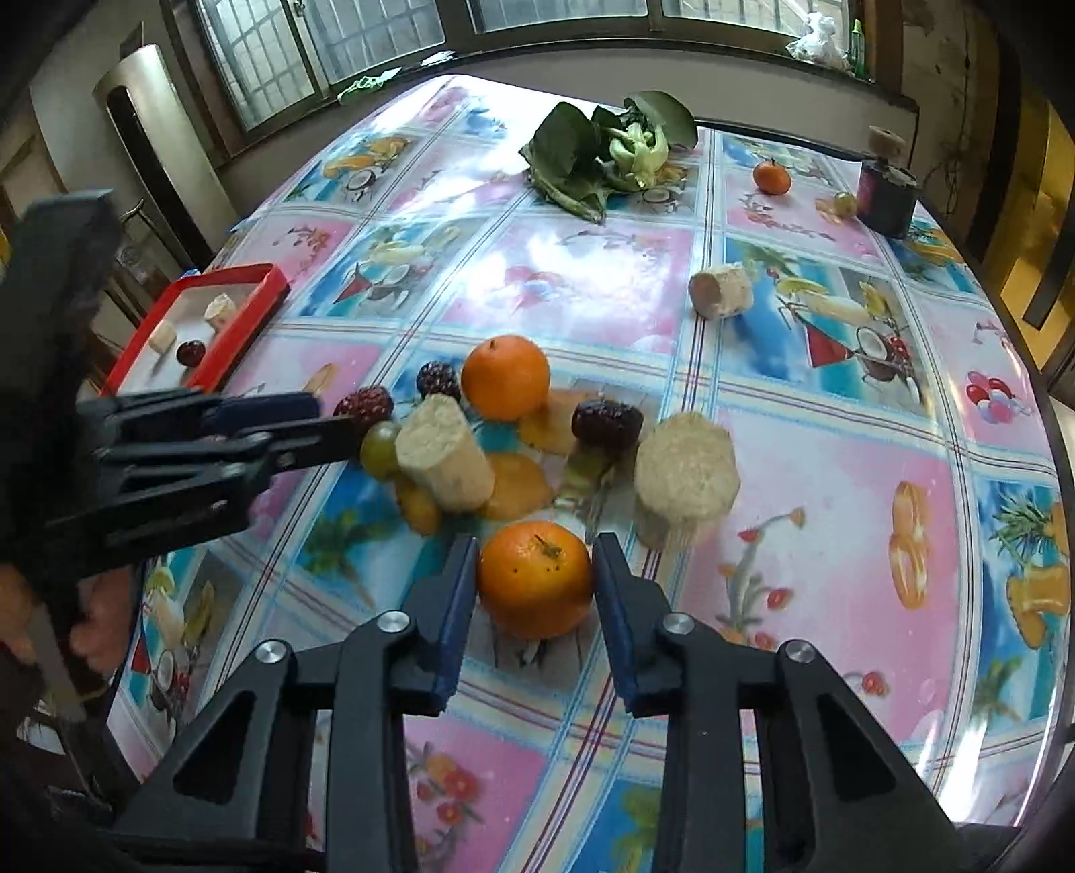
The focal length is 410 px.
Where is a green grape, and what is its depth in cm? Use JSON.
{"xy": [378, 446], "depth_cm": 15.3}
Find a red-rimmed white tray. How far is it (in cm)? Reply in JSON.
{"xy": [259, 286], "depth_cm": 24.5}
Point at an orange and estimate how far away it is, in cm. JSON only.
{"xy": [535, 586], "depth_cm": 10.4}
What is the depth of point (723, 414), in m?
0.157
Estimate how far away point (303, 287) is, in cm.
28.8
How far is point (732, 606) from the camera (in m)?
0.118
